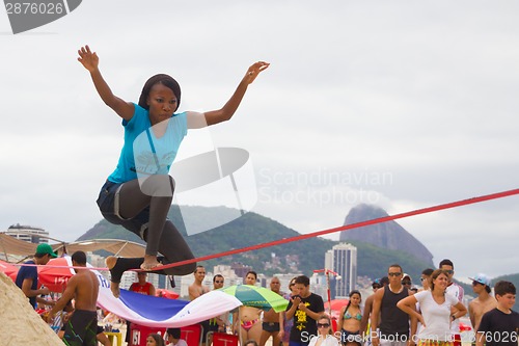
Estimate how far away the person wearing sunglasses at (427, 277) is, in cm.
1145.3
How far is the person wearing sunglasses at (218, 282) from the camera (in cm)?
1471.9
